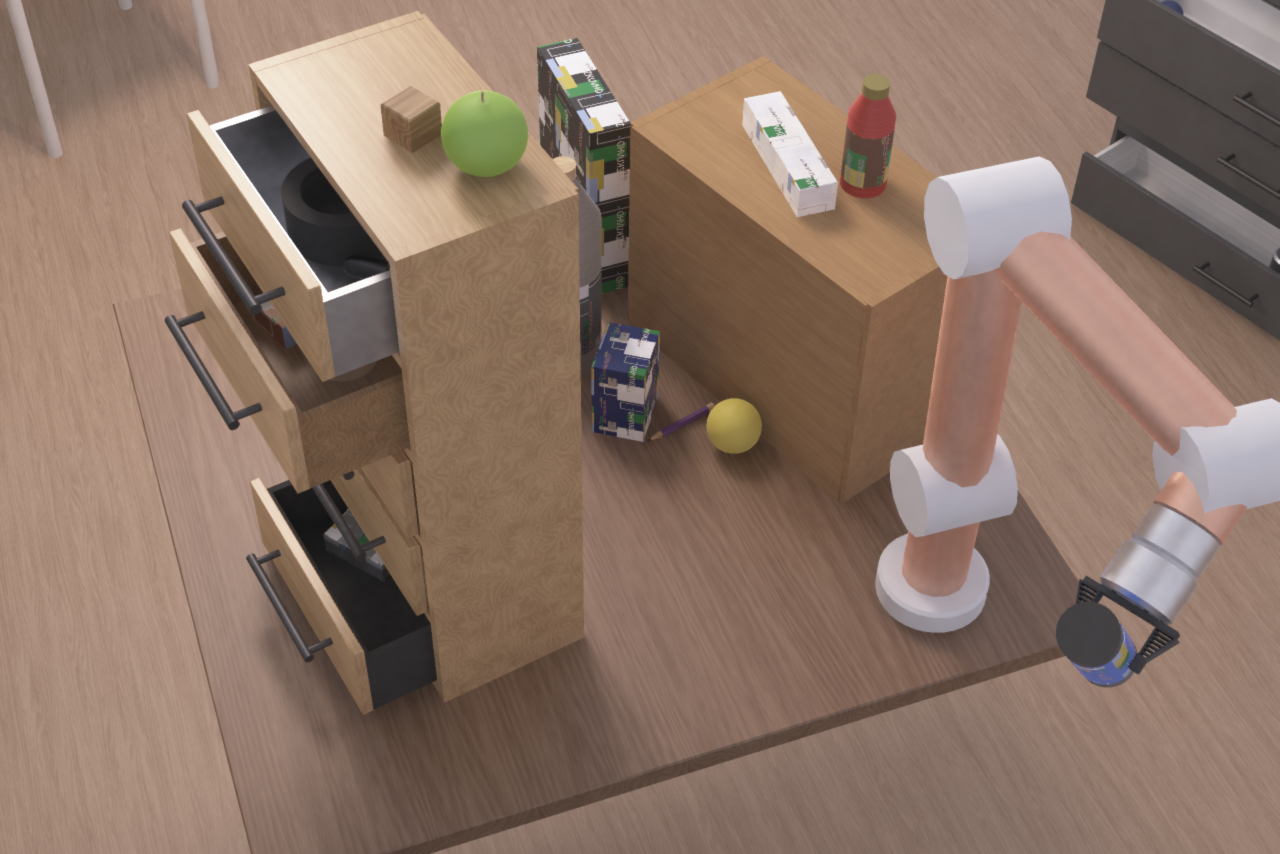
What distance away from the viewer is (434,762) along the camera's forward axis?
6.344 feet

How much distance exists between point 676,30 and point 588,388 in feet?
6.782

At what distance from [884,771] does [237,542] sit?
3.889 feet

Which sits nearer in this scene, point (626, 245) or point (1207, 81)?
point (626, 245)

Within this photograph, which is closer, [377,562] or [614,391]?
[377,562]

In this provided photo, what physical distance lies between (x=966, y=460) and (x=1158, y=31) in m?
1.725

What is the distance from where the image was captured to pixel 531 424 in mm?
1751

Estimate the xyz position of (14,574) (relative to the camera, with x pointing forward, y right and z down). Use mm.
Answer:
(3096, -1052, 248)

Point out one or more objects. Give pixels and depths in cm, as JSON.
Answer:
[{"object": "bottle", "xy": [868, 139], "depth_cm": 201.2}, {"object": "cube", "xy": [411, 119], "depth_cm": 158.8}]

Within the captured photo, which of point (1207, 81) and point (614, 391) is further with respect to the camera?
point (1207, 81)

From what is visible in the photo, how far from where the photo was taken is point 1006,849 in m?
2.768

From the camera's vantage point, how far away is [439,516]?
176.9cm

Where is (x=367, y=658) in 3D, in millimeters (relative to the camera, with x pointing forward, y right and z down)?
(1898, -281, 239)

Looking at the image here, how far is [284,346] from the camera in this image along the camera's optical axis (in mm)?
1792

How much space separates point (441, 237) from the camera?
1538 mm

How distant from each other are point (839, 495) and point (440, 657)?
21.18 inches

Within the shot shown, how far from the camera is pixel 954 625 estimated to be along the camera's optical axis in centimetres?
204.8

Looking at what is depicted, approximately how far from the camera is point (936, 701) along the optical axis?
294.8cm
